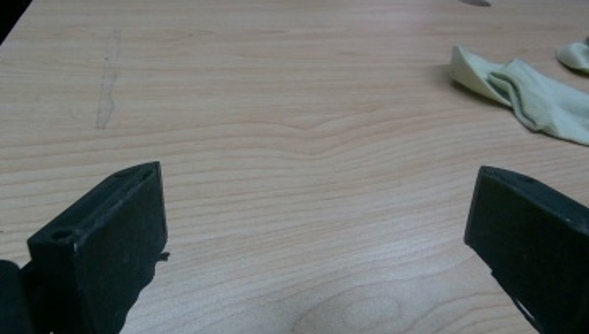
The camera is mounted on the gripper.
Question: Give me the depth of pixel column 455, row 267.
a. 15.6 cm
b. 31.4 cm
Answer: a

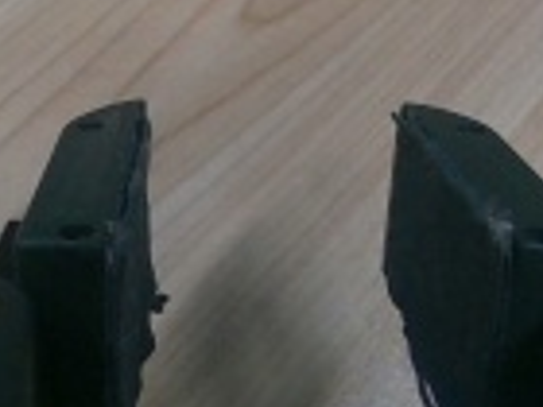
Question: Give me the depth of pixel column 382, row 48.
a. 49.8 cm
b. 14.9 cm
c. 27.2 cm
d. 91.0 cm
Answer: b

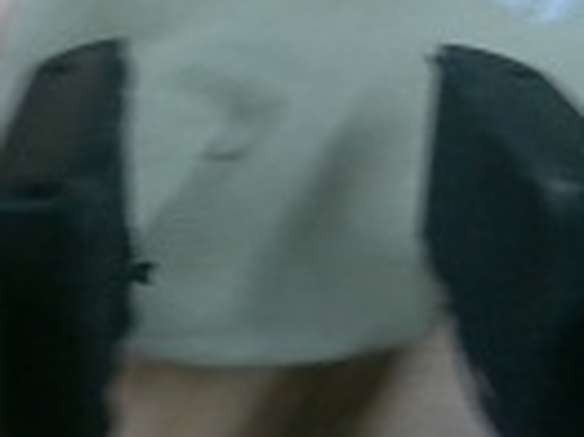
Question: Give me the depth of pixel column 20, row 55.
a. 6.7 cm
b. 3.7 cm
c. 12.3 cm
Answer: c

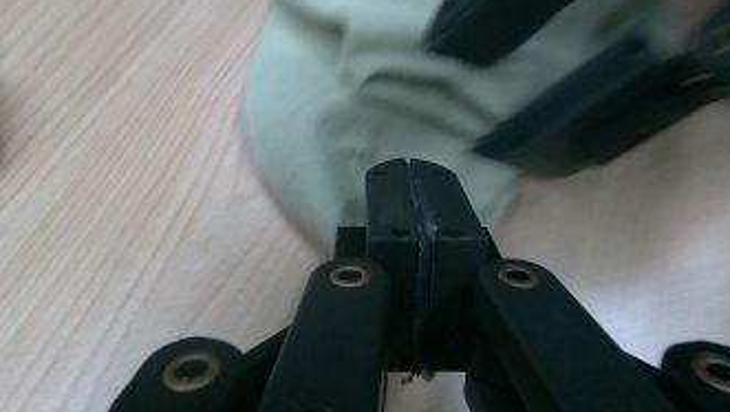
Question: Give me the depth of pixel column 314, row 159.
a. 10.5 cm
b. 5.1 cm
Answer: a

